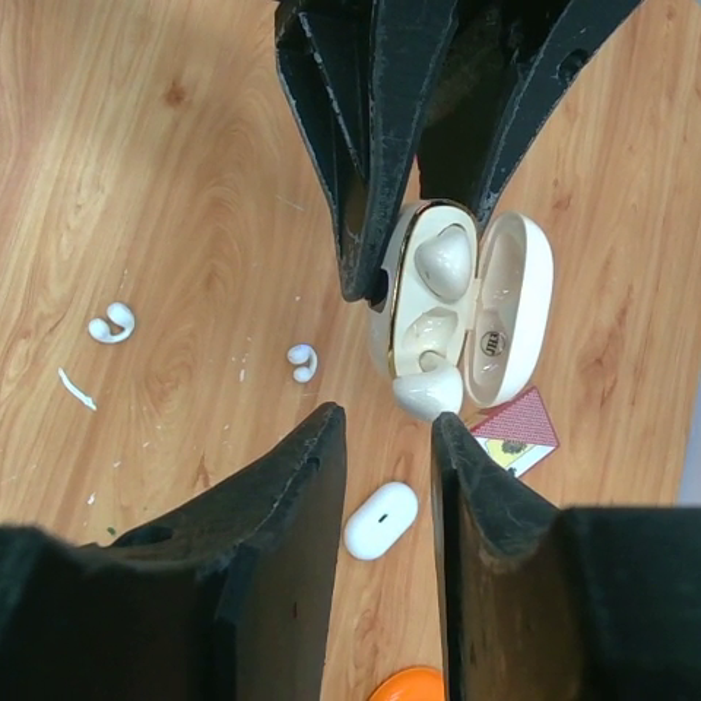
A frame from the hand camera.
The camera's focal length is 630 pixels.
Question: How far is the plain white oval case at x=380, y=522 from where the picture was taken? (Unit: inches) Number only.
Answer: 19.0

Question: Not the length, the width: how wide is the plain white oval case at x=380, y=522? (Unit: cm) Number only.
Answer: 4.0

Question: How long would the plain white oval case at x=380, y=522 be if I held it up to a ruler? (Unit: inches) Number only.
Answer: 2.7

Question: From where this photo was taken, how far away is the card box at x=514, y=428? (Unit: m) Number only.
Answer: 0.547

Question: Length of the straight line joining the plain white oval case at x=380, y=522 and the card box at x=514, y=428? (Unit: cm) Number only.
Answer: 14.6

